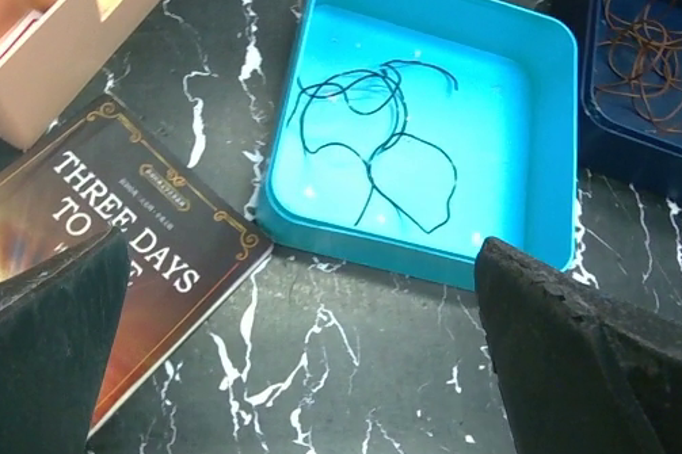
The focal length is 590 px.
Q: Give the horizontal offset in the image from the fingertips to the book at column 39, row 239. Answer in cm. Round it. Return JSON. Count left as positive.
A: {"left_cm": 15}
Q: Determine if the end effector, advanced 20cm along its pointing direction, would still be short of the book at column 39, row 239. Return JSON.
A: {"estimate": false}
